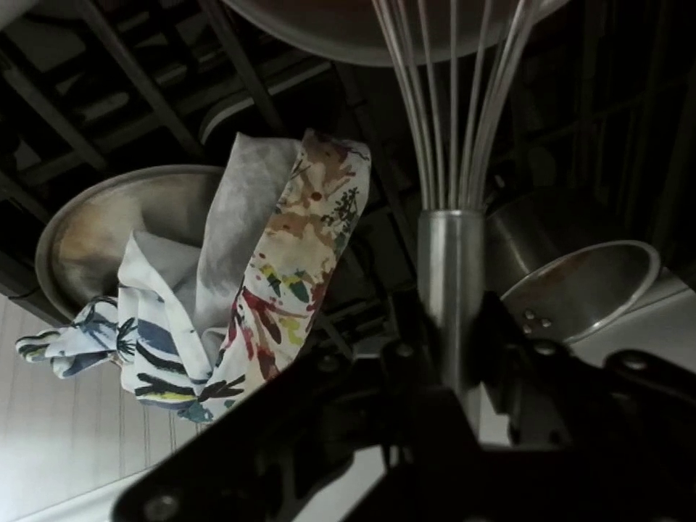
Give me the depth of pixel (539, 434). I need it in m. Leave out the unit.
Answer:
0.11
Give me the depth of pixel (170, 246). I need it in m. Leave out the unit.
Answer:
0.34
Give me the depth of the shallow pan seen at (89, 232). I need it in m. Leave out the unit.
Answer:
0.35
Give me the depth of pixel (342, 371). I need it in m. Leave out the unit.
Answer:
0.12
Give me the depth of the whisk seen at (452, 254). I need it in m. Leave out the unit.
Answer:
0.15
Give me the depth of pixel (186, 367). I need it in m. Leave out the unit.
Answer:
0.31
